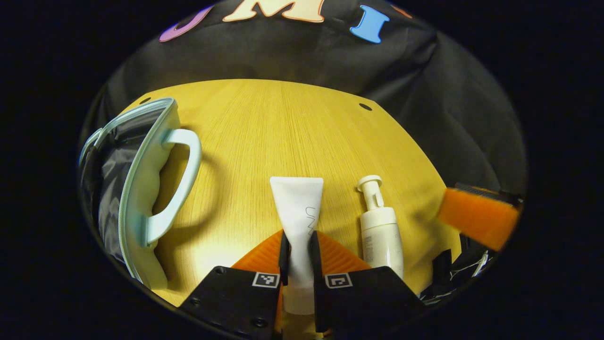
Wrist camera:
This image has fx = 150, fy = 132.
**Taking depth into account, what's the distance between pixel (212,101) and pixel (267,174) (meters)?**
0.275 meters.

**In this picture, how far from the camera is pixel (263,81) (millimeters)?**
420 millimeters.

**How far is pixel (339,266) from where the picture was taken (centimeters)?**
8.0 centimeters.

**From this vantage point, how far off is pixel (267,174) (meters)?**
0.185 meters.

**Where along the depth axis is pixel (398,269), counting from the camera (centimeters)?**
9.8 centimeters.

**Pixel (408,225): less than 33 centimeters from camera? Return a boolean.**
True

